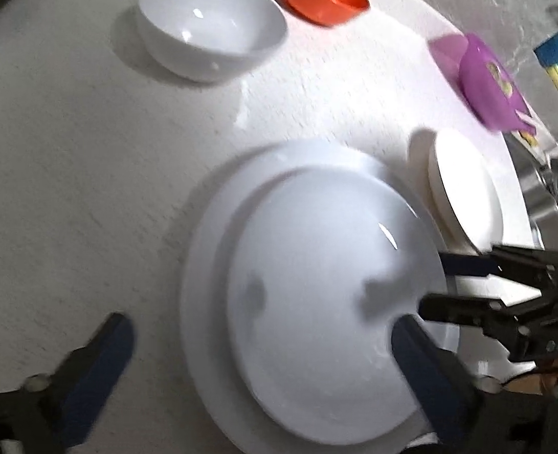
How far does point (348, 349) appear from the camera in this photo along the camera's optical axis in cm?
18.8

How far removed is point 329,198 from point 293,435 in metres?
0.15

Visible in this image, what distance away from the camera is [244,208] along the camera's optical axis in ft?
0.58

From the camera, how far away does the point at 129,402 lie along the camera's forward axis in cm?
13.0

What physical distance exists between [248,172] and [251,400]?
0.421ft

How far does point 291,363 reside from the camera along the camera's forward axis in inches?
6.62

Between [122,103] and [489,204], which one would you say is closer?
[122,103]

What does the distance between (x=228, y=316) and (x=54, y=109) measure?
159mm

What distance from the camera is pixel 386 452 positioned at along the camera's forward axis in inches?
6.44

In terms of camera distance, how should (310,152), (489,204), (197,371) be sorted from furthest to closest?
(489,204)
(310,152)
(197,371)

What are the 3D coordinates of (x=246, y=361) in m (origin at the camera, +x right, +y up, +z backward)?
(-0.016, -0.068, -0.150)

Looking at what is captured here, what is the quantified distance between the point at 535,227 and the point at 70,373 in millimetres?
1515

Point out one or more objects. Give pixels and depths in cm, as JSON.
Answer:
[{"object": "larger white plate", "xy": [204, 258], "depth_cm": 15.9}, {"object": "purple bowl", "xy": [491, 88], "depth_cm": 42.2}, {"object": "white bowl", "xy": [209, 22], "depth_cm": 21.5}]

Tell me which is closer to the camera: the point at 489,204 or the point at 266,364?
the point at 266,364

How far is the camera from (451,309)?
0.16 meters

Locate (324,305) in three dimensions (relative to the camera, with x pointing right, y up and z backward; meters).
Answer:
(0.028, -0.048, -0.190)

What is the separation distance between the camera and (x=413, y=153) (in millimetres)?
293

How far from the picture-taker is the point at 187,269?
0.502ft
